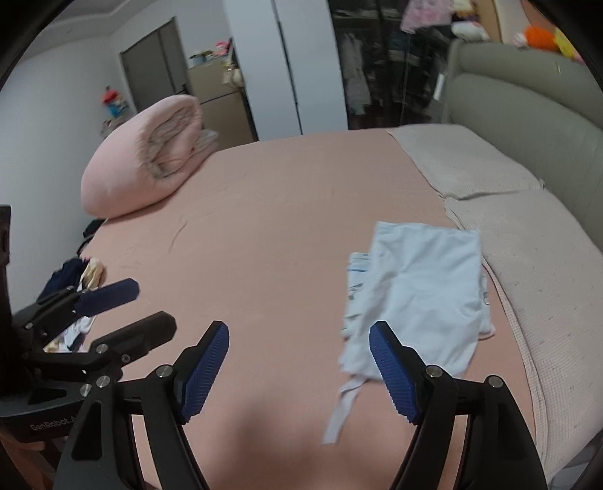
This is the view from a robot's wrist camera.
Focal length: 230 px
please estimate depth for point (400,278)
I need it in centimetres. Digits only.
32.8
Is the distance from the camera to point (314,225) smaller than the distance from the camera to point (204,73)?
yes
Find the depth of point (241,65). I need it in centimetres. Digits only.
135.1
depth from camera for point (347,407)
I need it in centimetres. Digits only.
26.7
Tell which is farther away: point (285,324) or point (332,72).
point (332,72)
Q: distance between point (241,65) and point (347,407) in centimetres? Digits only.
214.1
